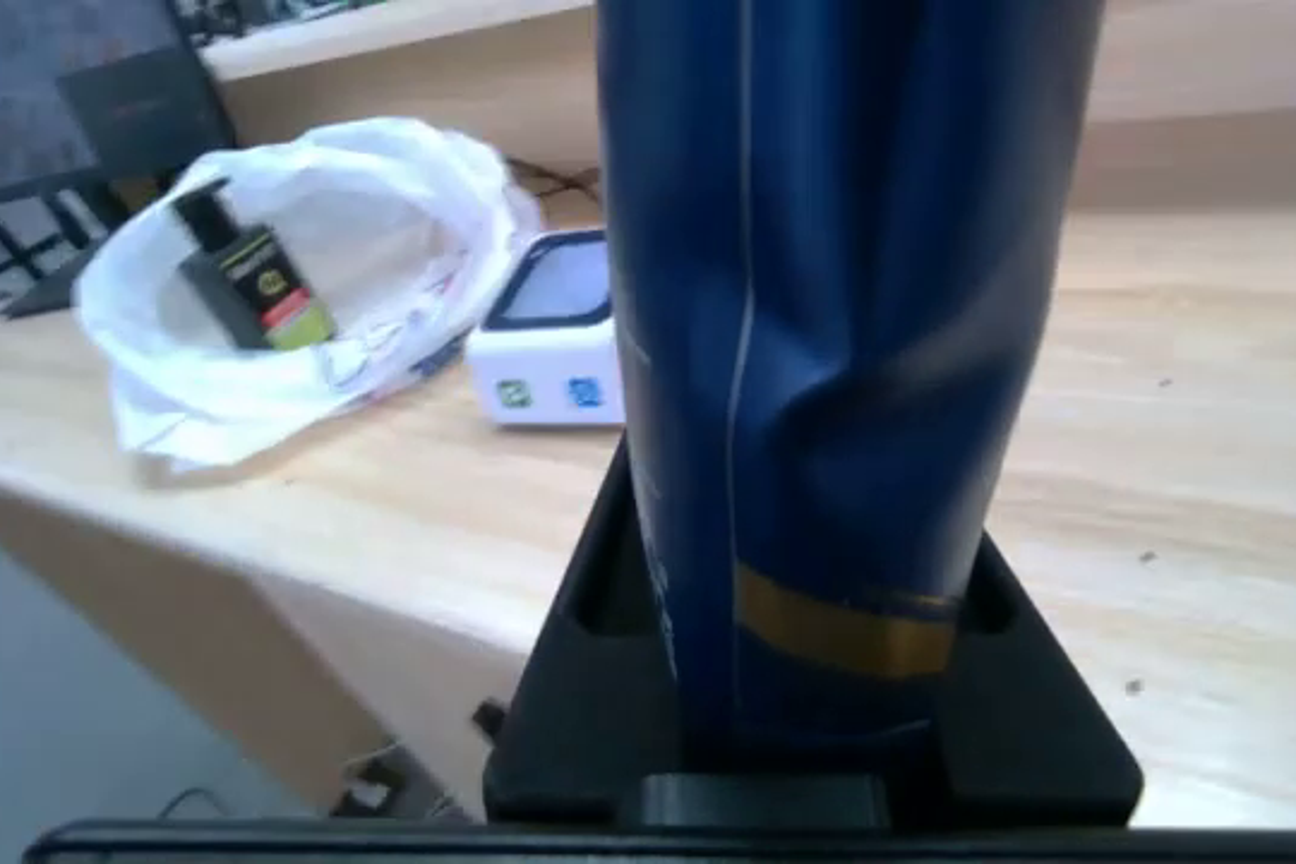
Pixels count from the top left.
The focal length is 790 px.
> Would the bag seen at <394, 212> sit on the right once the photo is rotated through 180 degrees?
yes
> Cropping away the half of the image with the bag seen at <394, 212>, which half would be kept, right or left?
right
